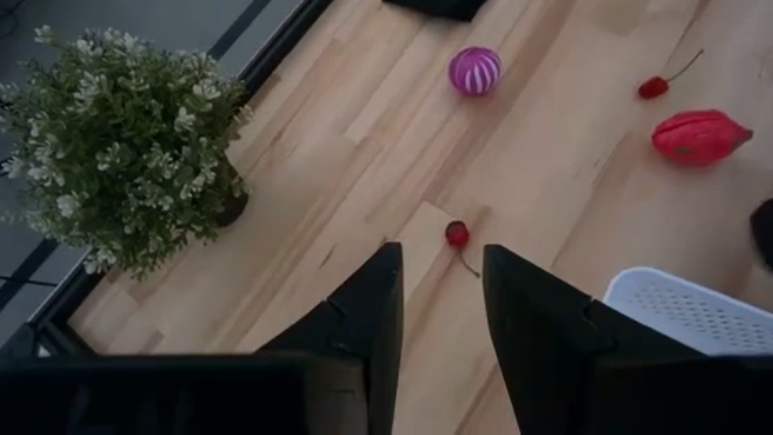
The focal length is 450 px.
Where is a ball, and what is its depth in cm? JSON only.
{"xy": [474, 68], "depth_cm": 44.4}
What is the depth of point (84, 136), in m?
0.30
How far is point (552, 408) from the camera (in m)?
0.07
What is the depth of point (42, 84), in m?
0.31
